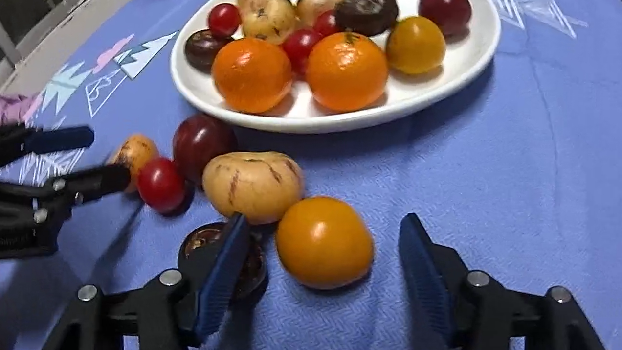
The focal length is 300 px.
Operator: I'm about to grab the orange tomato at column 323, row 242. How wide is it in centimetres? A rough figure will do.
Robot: 4 cm wide.
